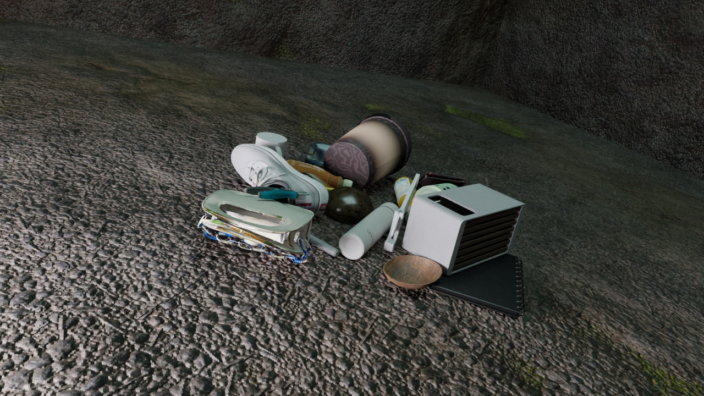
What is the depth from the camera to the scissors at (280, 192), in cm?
94.5
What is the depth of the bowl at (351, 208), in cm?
112.8
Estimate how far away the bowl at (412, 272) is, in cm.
91.1
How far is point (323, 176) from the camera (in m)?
1.18
